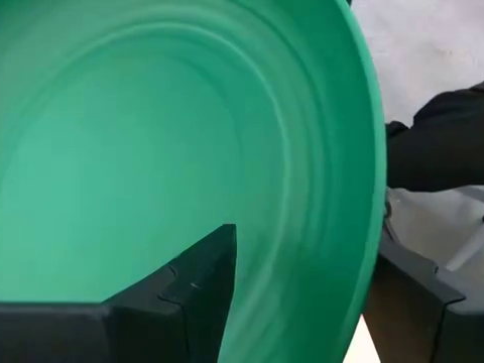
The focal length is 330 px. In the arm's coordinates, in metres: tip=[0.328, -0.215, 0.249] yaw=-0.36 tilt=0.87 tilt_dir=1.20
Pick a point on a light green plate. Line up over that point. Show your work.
Light green plate: at (152, 120)
Where the gripper would land: (292, 249)
Gap right in the image ≈ -0.063 m
Gap up in the image ≈ 0.066 m
Image right, in the arm's axes = (cos(yaw), sin(yaw)) = (cos(-0.36), sin(-0.36)) = (0.936, -0.352)
Image up, in the arm's axes = (-sin(yaw), cos(yaw)) = (0.352, 0.936)
Move = gap right · image right + gap up · image up = -0.063 · (0.936, -0.352) + 0.066 · (0.352, 0.936) = (-0.036, 0.084) m
Target = tip + move = (0.328, -0.215) + (-0.036, 0.084) = (0.292, -0.131) m
Length of the move = √((-0.036)² + 0.084²) = 0.091 m
Lined up already (within 0.02 m)? 0.091 ≥ 0.02, so no
